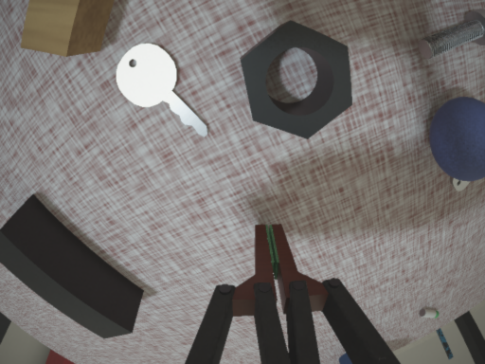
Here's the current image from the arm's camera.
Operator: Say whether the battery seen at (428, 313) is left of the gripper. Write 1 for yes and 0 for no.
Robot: 0
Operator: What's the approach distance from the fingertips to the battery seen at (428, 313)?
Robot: Around 0.008 metres forward.
